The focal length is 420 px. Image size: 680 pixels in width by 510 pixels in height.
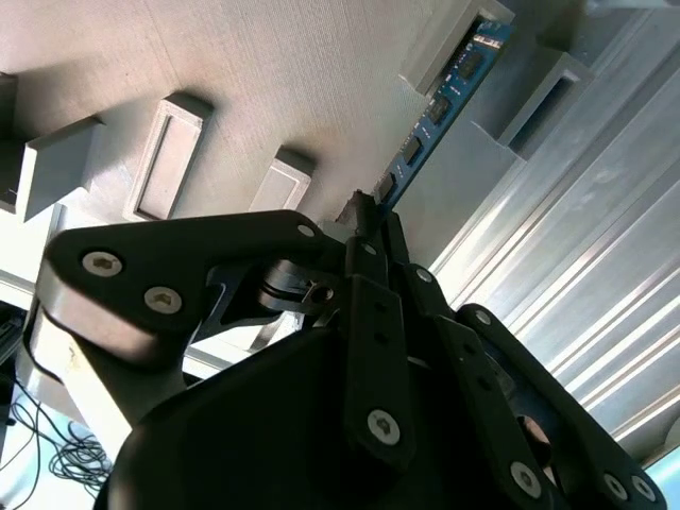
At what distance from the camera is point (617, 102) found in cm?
16.9

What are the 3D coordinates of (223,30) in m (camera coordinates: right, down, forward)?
(-0.042, -0.082, 0.154)

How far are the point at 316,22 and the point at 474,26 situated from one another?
0.183 feet

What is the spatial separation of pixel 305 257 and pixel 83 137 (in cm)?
11.7

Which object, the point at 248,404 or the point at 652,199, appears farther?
the point at 652,199

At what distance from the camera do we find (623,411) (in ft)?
0.869

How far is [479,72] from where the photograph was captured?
0.133 meters

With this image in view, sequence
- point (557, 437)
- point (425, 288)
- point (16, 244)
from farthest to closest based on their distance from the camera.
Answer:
point (16, 244) → point (425, 288) → point (557, 437)

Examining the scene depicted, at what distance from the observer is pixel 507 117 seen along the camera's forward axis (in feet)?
0.496

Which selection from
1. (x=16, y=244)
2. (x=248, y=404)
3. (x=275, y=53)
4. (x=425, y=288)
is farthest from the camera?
(x=16, y=244)

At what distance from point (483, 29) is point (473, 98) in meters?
0.034

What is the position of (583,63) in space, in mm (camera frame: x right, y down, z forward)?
(94, -73, 160)

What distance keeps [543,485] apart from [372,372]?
0.033 meters

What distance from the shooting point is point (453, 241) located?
20.5 cm

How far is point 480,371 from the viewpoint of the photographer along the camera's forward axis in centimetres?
9.0

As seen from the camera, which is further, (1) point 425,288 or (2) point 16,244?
(2) point 16,244

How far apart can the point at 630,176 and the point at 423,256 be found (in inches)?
3.84

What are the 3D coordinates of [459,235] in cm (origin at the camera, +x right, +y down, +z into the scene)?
(5.8, -0.8, 20.2)

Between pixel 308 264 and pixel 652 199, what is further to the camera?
pixel 652 199

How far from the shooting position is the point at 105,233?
0.273 feet

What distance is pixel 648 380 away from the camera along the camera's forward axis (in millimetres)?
250

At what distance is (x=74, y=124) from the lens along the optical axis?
0.164 metres

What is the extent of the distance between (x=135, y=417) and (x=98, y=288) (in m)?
0.023
